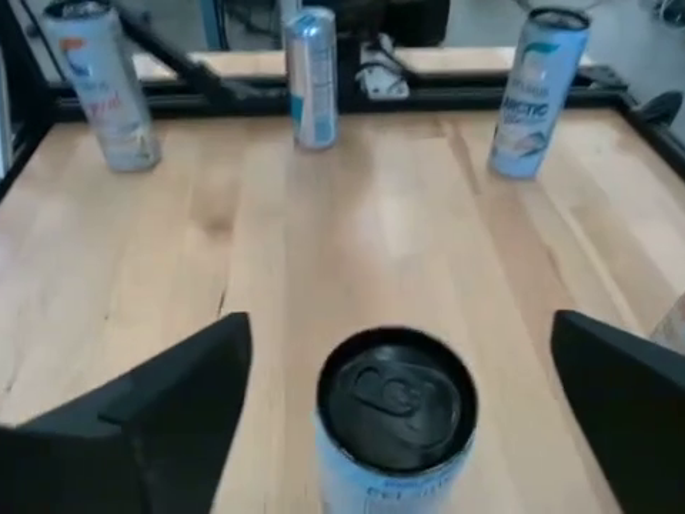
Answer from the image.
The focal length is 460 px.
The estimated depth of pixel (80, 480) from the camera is 0.051 meters.
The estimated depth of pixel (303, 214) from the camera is 0.448 meters.
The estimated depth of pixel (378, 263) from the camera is 0.405 meters.
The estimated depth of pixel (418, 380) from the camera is 0.155 meters.
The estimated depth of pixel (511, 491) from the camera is 0.277 meters.
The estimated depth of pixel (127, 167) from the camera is 0.487 meters.
